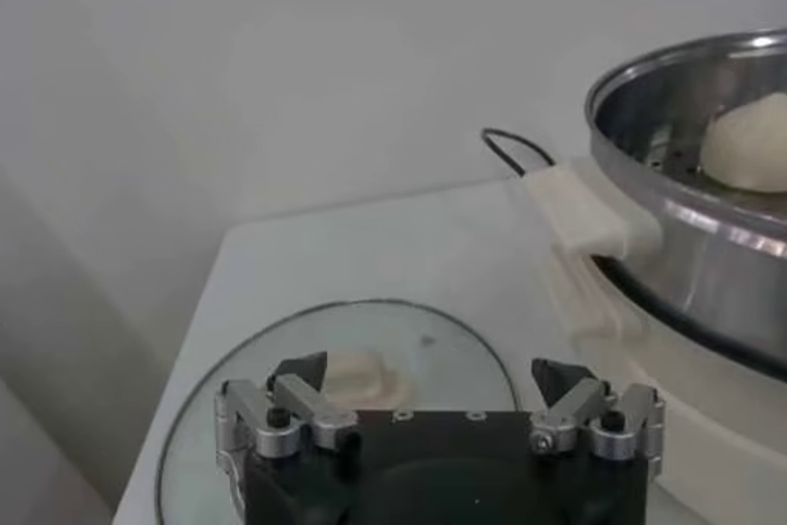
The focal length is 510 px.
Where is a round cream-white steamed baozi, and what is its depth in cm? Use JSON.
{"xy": [766, 153], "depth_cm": 31.5}
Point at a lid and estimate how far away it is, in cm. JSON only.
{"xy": [437, 354], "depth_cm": 43.7}
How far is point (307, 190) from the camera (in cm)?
66.2
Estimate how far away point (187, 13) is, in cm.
53.8
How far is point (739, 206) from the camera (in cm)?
19.6
